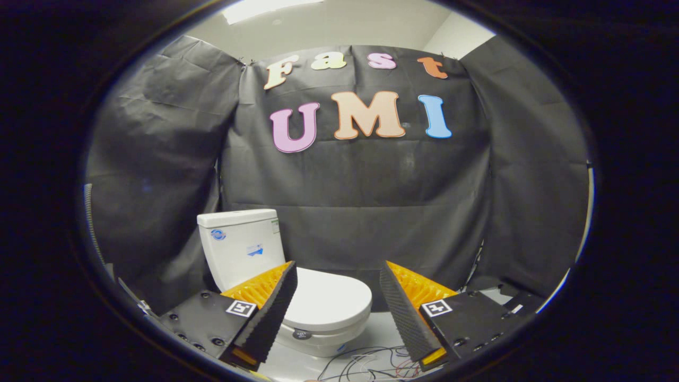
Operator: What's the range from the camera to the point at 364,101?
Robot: 71.9 centimetres.
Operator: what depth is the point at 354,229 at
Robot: 80.4 centimetres.
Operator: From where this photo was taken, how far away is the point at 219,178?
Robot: 83.8 centimetres.
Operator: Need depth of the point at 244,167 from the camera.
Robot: 83.8 centimetres.
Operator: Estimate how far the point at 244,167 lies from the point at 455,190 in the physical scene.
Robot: 112.2 centimetres.
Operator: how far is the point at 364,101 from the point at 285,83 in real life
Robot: 50.0 centimetres.
